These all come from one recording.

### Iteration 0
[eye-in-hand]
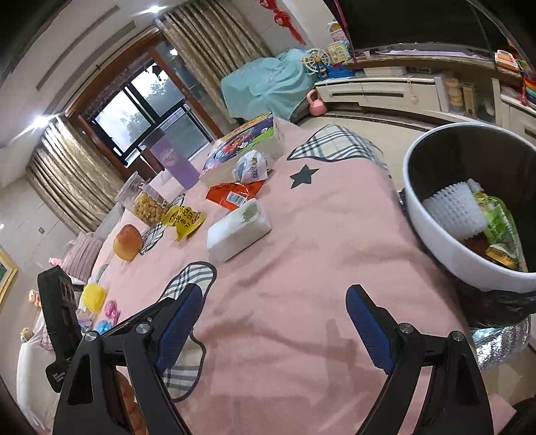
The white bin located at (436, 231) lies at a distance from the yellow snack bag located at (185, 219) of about 0.35 metres.
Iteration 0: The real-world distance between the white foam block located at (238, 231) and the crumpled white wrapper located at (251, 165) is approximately 0.12 metres.
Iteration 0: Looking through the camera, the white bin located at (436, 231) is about 0.10 metres away.

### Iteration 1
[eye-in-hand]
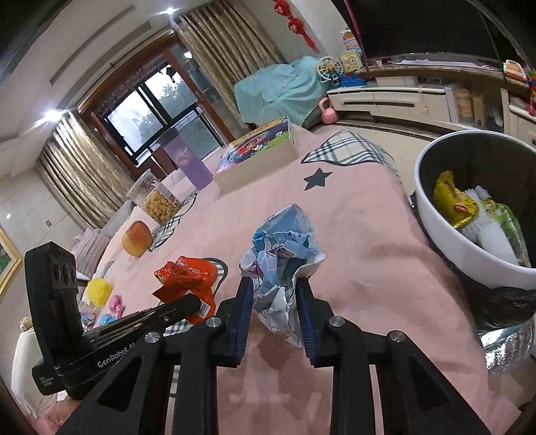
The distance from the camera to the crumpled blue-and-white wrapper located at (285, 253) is 0.12 metres.
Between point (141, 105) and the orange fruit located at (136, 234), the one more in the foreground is the orange fruit located at (136, 234).
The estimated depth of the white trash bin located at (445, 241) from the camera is 0.11 metres.
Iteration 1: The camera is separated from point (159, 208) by 0.50 metres.
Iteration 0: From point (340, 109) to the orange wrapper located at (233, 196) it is 1.74 metres.
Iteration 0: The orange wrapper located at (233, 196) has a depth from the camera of 0.29 metres.
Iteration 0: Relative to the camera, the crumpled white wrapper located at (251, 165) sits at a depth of 0.29 metres.
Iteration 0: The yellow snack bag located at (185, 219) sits 0.33 metres from the camera.
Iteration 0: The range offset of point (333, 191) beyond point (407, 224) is 0.08 metres.
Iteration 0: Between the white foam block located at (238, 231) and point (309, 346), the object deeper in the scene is the white foam block located at (238, 231).
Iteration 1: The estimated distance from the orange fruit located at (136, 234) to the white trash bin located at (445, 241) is 0.57 metres.
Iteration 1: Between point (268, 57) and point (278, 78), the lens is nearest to point (278, 78).
